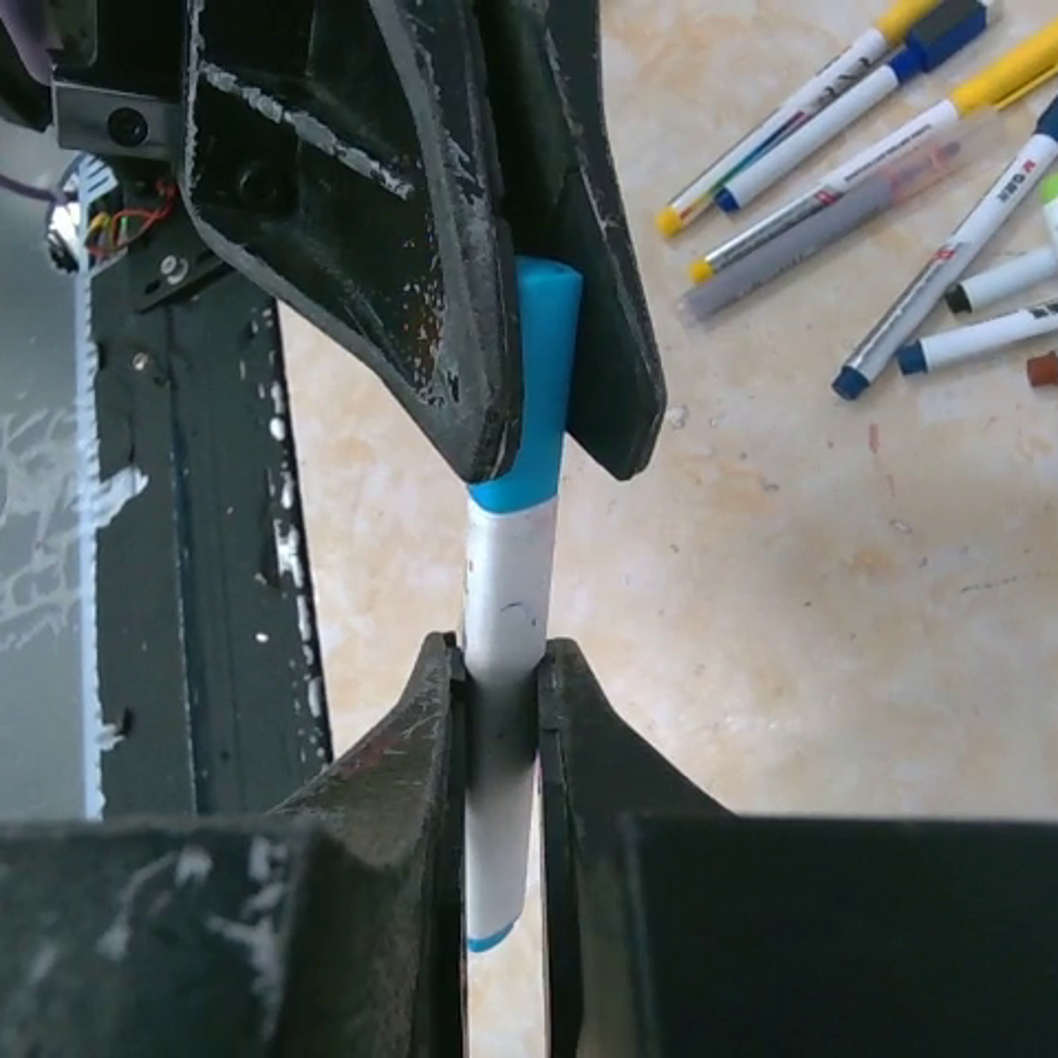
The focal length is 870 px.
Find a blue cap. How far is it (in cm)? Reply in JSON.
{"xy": [552, 287], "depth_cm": 9.7}
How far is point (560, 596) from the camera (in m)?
0.309
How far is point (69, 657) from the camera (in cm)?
40.1
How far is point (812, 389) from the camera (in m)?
0.288
